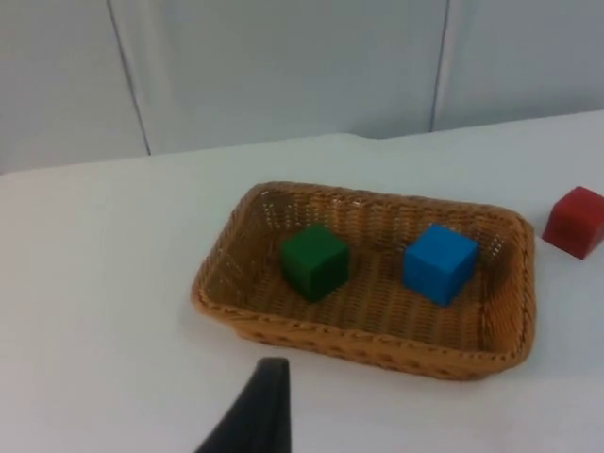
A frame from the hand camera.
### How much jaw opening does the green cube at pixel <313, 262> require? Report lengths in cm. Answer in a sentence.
The true width of the green cube at pixel <313, 262> is 6.9 centimeters.

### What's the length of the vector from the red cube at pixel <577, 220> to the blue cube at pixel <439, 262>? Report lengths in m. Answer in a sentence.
The straight-line distance between the red cube at pixel <577, 220> and the blue cube at pixel <439, 262> is 0.169 meters.

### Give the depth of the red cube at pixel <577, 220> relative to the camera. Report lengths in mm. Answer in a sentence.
Along the camera's viewing axis, the red cube at pixel <577, 220> is 589 millimeters out.

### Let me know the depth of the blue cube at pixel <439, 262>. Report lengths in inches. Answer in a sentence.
The estimated depth of the blue cube at pixel <439, 262> from the camera is 20.8 inches.

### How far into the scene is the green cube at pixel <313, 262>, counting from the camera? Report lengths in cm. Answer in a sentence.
Along the camera's viewing axis, the green cube at pixel <313, 262> is 53.6 centimeters out.

